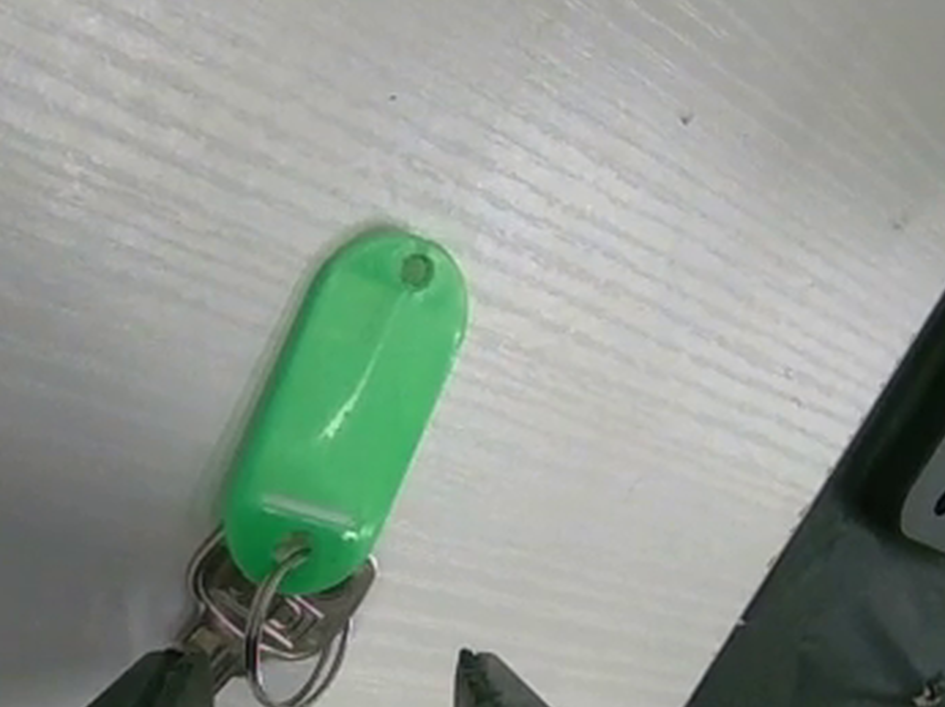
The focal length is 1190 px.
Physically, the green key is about 4.5 cm in length.
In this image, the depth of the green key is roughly 14.9 cm.
